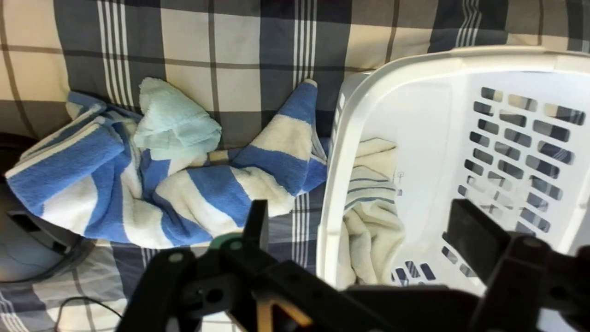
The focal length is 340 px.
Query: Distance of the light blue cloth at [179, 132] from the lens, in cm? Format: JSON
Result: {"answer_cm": 56.9}
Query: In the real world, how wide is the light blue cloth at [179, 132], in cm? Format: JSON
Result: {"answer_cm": 13.2}
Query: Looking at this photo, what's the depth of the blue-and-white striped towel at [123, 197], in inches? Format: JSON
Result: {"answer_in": 22.9}
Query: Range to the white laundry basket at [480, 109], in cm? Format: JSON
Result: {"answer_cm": 65.4}
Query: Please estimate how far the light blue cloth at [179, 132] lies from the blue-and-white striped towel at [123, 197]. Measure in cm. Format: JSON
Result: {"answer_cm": 15.0}
